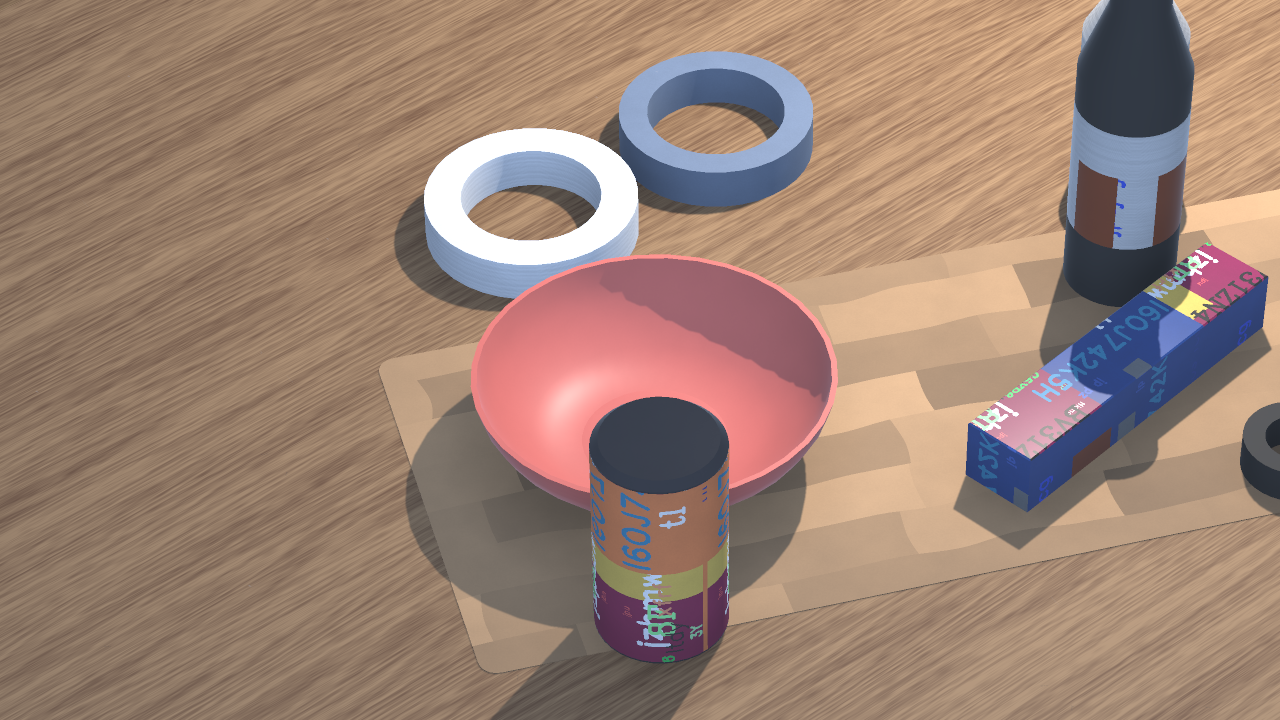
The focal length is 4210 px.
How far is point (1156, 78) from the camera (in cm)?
213.1
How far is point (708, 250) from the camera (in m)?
2.267
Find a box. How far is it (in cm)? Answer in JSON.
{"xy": [1115, 376], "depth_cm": 213.2}
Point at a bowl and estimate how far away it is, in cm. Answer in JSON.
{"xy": [653, 349], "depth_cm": 219.1}
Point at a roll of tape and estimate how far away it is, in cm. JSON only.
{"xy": [716, 170], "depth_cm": 228.0}
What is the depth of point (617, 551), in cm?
199.0
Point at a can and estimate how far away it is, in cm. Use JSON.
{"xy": [660, 529], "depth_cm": 197.1}
